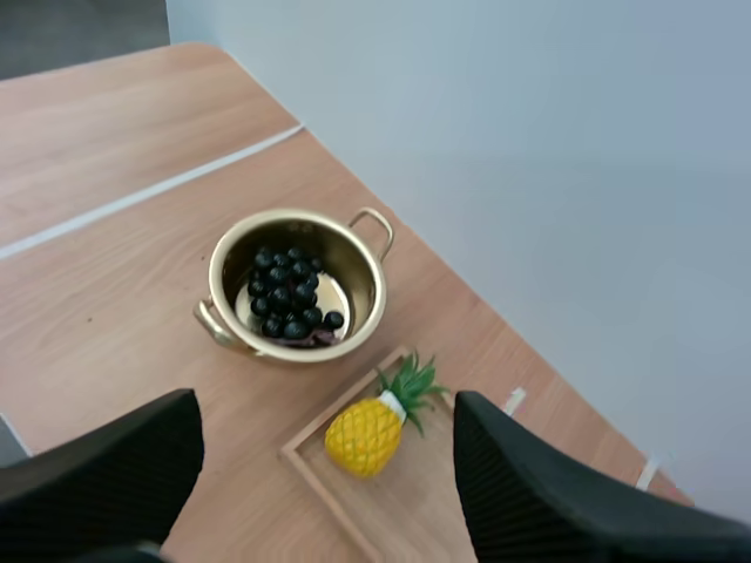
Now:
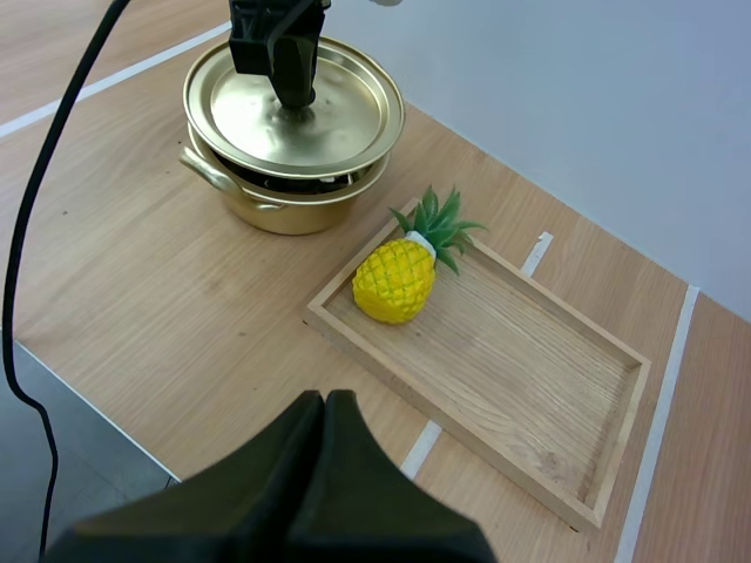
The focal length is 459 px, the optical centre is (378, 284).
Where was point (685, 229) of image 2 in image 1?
[649, 413]
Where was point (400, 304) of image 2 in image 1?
[362, 468]
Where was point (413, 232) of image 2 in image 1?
[388, 393]
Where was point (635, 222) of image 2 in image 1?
[605, 393]
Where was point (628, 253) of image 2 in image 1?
[595, 419]
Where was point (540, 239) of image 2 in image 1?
[513, 395]
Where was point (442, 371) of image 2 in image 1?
[392, 525]
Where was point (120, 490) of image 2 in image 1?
hidden
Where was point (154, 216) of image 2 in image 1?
[166, 331]
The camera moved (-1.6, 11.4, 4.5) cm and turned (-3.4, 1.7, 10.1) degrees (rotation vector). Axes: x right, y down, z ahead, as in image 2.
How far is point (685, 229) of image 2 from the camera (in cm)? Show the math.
Same point in image 1: (649, 413)
Lens distortion: small
With the camera's turn undone = (649, 413) rotated by (3.4, -1.7, -10.1) degrees = (643, 336)
Disparity in y = 336 - 229 = 107 px
Pixels from centre = 336 - 284 = 52 px
Depth = (focal length * move down - pixels from centre * move ahead) / disparity = (459 * 11.4 - 52 * 4.5) / 107 = (5232.6 - 234) / 107 = 4998.6 / 107 = 46.7 cm
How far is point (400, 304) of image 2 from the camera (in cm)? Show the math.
Same point in image 1: (362, 468)
Lens distortion: small
With the camera's turn undone = (362, 468) rotated by (3.4, -1.7, -10.1) degrees = (378, 438)
Disparity in y = 438 - 304 = 134 px
Pixels from centre = 438 - 284 = 154 px
Depth = (focal length * move down - pixels from centre * move ahead) / disparity = (459 * 11.4 - 154 * 4.5) / 134 = (5232.6 - 693) / 134 = 4539.6 / 134 = 33.9 cm
